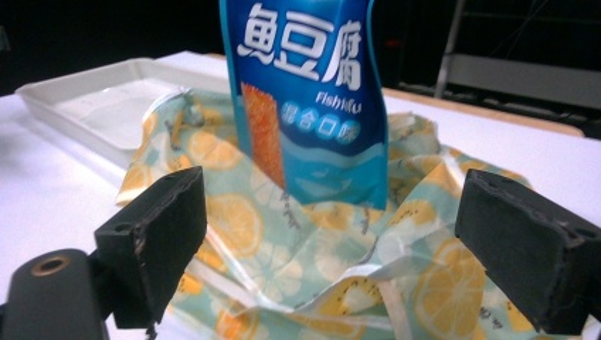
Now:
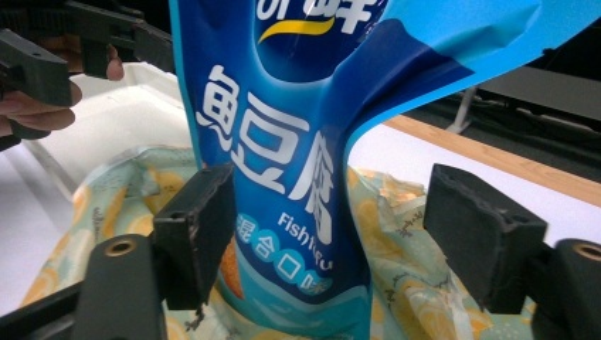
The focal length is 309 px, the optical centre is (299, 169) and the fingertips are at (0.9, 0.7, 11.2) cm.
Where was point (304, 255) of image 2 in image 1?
[338, 114]
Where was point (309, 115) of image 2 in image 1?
[333, 18]
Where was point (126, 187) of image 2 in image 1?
[181, 114]
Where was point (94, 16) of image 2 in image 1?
out of view
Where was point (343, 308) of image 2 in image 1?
[366, 168]
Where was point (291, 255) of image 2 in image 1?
[328, 118]
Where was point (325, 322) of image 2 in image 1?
[352, 184]
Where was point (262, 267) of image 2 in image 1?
[305, 138]
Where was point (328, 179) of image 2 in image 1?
[355, 44]
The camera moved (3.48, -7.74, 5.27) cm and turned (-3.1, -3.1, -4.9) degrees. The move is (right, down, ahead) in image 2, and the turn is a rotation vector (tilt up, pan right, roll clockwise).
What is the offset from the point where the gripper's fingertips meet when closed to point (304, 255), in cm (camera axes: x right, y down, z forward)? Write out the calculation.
In image 1: (338, 114)
Lens distortion: small
Corrected for the turn = (338, 114) rotated by (3.1, 3.1, 4.9) degrees = (361, 100)
Disparity in y = 100 - 255 = -155 px
Pixels from centre = 100 - 169 = -69 px
Depth = (focal length · move down - pixels from centre · move ahead) / disparity = (309 · (-7.74) - (-69) · 5.27) / (-155) = (-2391.66 - (-363.63)) / (-155) = -2028.03 / (-155) = 13.1 cm
Right of the camera = (x - centre x) · depth / focal length = (304 - 299) · 13.1 / 309 = 0.2 cm
Down from the camera = (y - centre y) · depth / focal length = (255 - 169) · 13.1 / 309 = 3.6 cm
From the fingertips = (right, down, depth) - fingertips = (0.2, 3.6, 13.1) - (0.9, 0.7, 11.2) = (-0.7, 2.9, 1.9) cm
Between the fingers? no
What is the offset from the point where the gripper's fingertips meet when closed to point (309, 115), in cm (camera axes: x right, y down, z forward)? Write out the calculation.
In image 1: (333, 18)
Lens distortion: small
Corrected for the turn = (333, 18) rotated by (3.1, 3.1, 4.9) degrees = (365, 0)
Disparity in y = 0 - 115 = -115 px
Pixels from centre = 0 - 169 = -169 px
Depth = (focal length · move down - pixels from centre · move ahead) / disparity = (309 · (-7.74) - (-169) · 5.27) / (-115) = (-2391.66 - (-890.63)) / (-115) = -1501.03 / (-115) = 13.1 cm
Right of the camera = (x - centre x) · depth / focal length = (309 - 299) · 13.1 / 309 = 0.4 cm
Down from the camera = (y - centre y) · depth / focal length = (115 - 169) · 13.1 / 309 = -2.3 cm
From the fingertips = (right, down, depth) - fingertips = (0.4, -2.3, 13.1) - (0.9, 0.7, 11.2) = (-0.5, -3.0, 1.9) cm
Between the fingers? no
